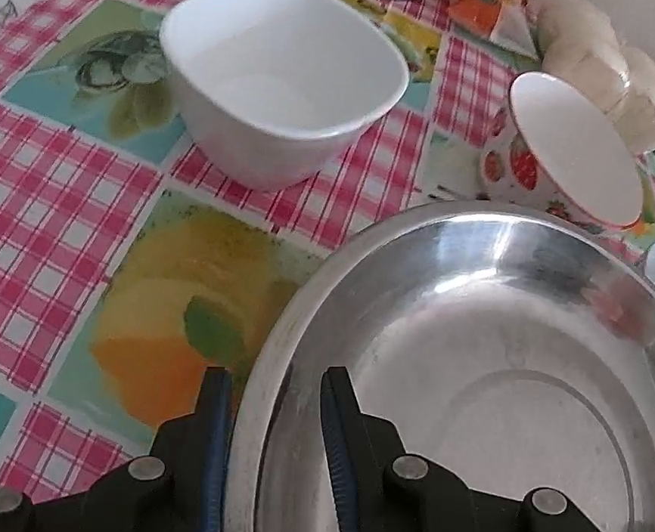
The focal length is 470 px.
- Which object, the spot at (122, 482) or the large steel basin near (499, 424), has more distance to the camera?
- the large steel basin near (499, 424)
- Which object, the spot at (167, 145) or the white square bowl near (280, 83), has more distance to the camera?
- the white square bowl near (280, 83)
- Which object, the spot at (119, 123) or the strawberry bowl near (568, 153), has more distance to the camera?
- the strawberry bowl near (568, 153)
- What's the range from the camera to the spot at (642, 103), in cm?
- around 32.5 cm
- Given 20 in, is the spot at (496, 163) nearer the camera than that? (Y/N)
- Y
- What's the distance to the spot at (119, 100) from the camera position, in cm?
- around 23.1 cm
